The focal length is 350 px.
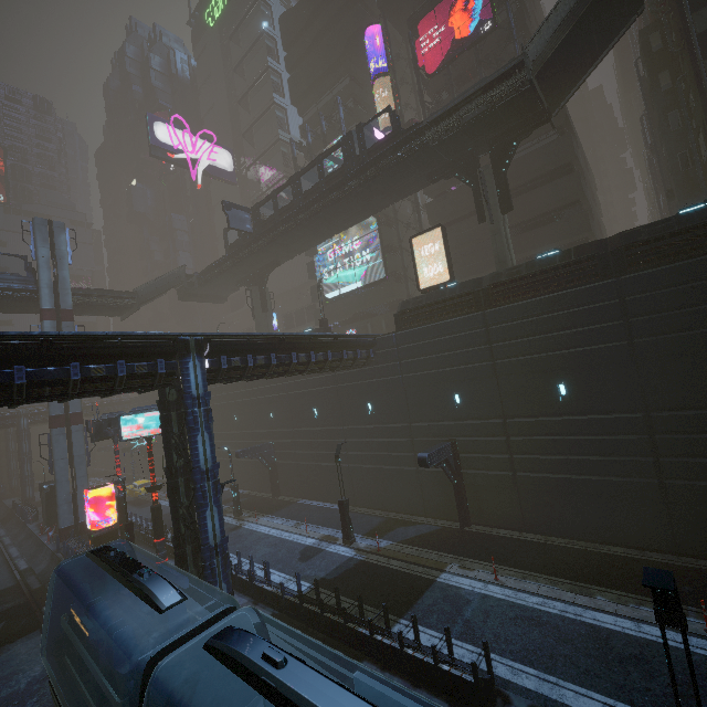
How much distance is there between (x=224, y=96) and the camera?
207ft

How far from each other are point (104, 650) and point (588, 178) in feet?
136

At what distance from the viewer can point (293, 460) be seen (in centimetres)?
3066

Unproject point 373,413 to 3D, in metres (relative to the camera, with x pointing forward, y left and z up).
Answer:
(24.95, -1.44, -4.25)

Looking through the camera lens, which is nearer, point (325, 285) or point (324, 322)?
point (324, 322)

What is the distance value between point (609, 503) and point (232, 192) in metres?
67.1

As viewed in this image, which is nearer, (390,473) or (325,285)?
(390,473)

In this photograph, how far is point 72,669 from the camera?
9727 millimetres

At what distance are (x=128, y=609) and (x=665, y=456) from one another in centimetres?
2098

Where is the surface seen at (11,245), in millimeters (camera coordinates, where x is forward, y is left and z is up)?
(79562, 76952, 24242)

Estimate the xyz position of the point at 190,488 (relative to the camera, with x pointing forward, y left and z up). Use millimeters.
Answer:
(16219, 7476, -6209)

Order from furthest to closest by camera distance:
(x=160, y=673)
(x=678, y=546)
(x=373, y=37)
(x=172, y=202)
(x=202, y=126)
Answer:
(x=172, y=202), (x=202, y=126), (x=373, y=37), (x=678, y=546), (x=160, y=673)

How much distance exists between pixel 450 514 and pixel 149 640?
1655cm

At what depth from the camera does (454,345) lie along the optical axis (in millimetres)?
20641

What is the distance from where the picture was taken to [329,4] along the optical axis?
40094 millimetres

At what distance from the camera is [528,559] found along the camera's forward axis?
16094 millimetres

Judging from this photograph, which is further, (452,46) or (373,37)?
(373,37)

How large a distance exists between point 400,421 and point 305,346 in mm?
8672

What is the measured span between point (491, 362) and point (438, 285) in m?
6.37

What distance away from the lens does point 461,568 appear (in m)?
16.2

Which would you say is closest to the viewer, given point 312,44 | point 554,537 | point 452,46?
point 554,537

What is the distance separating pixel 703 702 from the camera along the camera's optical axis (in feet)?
28.9

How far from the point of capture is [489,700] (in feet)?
31.8
